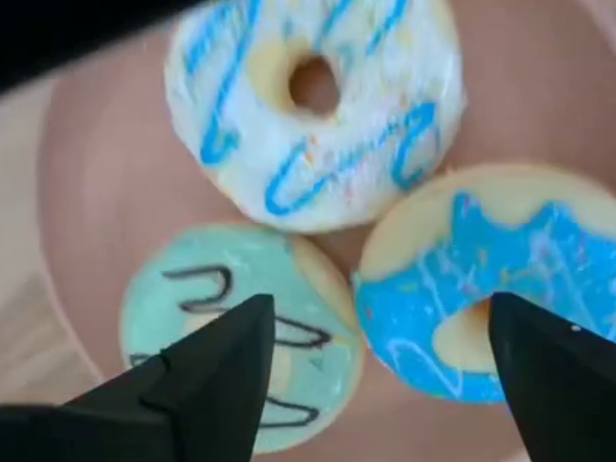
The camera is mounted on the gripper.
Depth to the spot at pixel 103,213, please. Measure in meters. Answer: 0.189
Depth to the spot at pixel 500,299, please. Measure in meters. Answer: 0.099
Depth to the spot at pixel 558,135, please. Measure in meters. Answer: 0.149
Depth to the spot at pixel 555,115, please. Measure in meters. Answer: 0.148
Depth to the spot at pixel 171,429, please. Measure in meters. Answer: 0.058
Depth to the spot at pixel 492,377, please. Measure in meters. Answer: 0.129
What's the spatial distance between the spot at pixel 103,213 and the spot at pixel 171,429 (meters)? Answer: 0.148
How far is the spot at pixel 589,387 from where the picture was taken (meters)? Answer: 0.067
